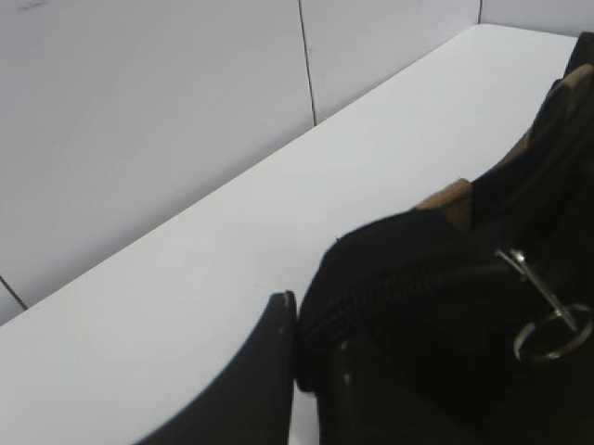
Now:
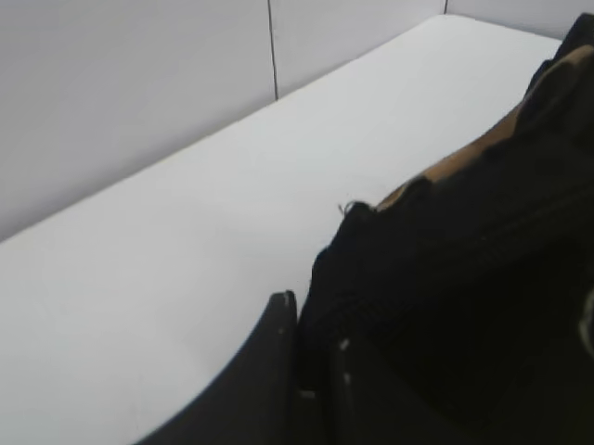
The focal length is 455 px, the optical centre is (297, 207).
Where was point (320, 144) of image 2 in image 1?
[360, 164]
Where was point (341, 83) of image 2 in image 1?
[377, 103]
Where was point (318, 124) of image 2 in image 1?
[357, 145]
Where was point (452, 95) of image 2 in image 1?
[491, 104]
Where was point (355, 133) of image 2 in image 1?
[393, 150]
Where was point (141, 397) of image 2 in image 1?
out of view
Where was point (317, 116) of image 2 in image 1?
[356, 137]
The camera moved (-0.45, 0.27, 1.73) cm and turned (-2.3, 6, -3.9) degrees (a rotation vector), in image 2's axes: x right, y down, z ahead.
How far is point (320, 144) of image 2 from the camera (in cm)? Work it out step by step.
Same point in image 1: (360, 164)
Lens distortion: small
Without the rotation = (360, 164) rotated by (2.3, -6, 3.9) degrees = (316, 149)
Shift in y = 149 − 144 = 5 px, too small to triangulate
Estimated depth ≈ 47.7 cm
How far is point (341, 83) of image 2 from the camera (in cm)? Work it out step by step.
Same point in image 1: (377, 103)
Lens distortion: small
Without the rotation = (377, 103) rotated by (2.3, -6, 3.9) degrees = (337, 89)
Shift in y = 89 − 83 = 6 px, too small to triangulate
Estimated depth ≈ 57.5 cm
